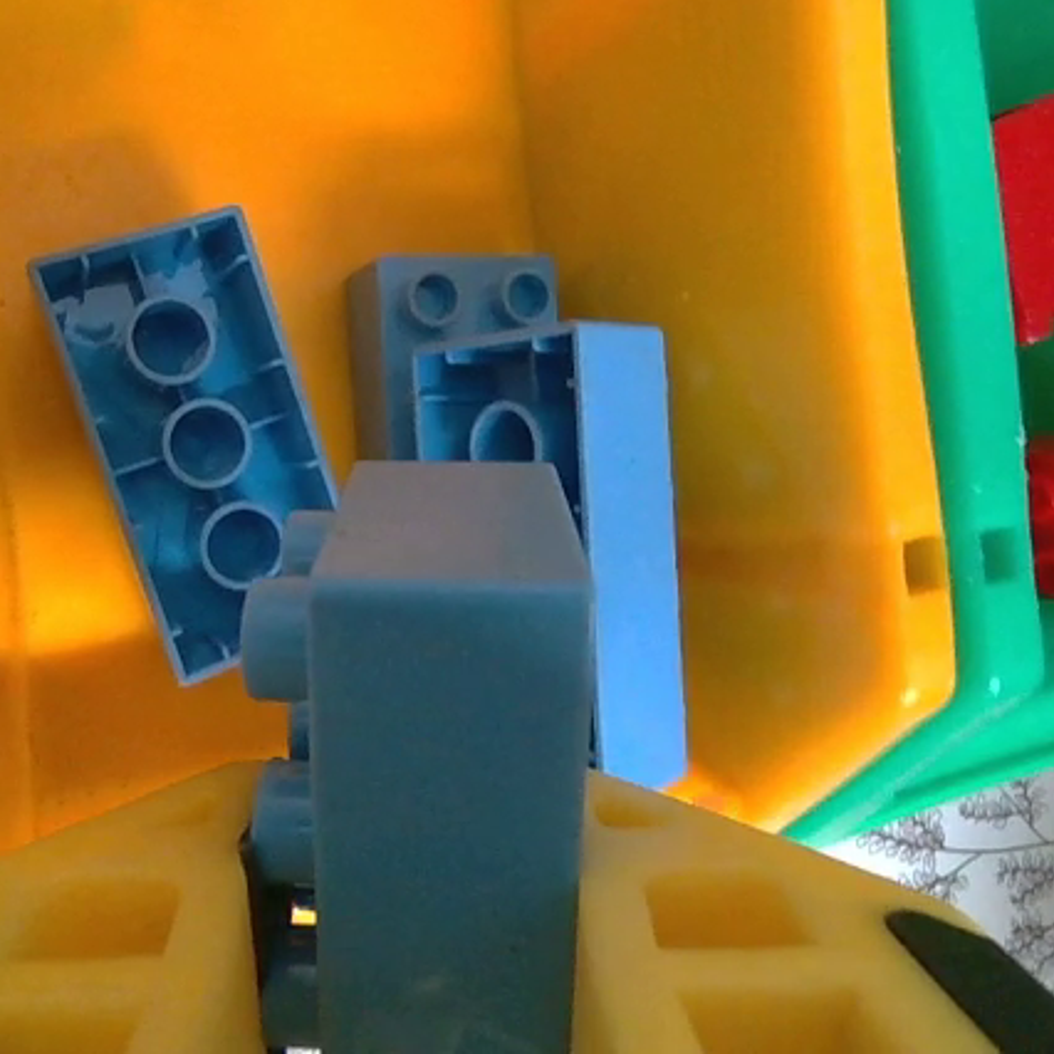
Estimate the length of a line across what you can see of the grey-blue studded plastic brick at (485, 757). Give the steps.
Actual size ≈ 1.9 cm
Endpoints: (308, 757), (587, 757)
Size in pixels = 587 - 308 = 279 px
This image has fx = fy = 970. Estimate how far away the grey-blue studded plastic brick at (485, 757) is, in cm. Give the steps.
Distance from the camera = focal length * actual size / size in pixels = 970 * 1.9 / 279 = 6.6 cm
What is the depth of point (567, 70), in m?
0.164
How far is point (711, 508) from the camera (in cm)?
14.3
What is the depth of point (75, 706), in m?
0.157
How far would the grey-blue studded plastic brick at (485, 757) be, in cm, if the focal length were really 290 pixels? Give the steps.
Distance from the camera = focal length * actual size / size in pixels = 290 * 1.9 / 279 = 2.0 cm
